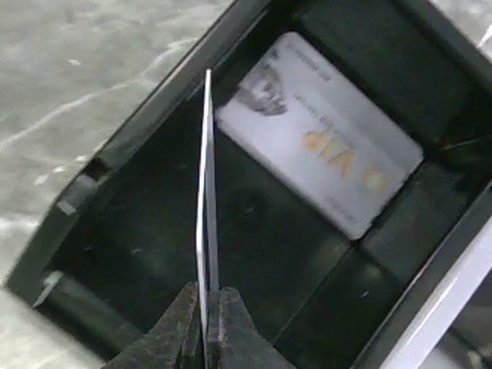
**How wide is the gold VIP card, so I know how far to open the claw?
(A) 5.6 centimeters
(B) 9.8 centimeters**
A

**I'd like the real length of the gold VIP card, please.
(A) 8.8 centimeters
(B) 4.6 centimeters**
A

